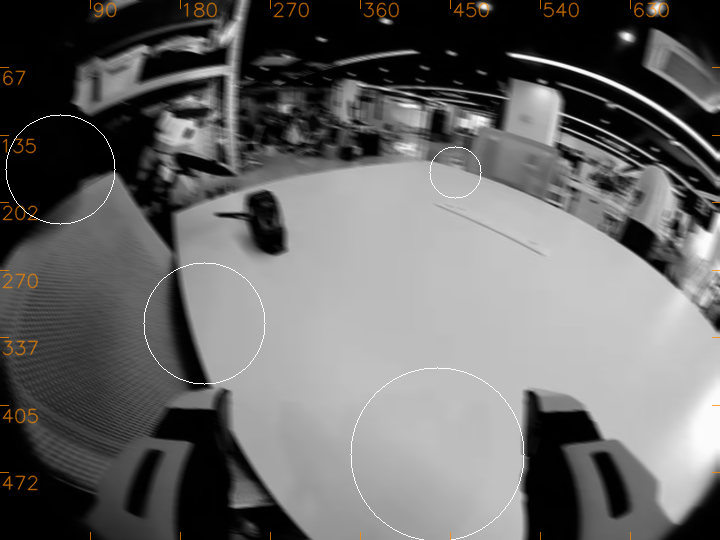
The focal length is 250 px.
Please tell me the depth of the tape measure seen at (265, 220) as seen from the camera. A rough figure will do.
Around 37 centimetres.
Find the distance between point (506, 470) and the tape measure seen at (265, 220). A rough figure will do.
About 44 centimetres, straight-line.
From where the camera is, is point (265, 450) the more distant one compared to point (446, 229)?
no
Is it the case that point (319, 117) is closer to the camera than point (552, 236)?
no
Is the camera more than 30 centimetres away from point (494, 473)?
no
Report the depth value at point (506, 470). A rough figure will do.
The camera is 13 centimetres from point (506, 470).
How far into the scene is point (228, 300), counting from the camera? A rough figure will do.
It's 29 centimetres away.
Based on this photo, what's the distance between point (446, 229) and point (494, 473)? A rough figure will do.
~44 centimetres
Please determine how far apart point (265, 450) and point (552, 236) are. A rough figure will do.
~73 centimetres
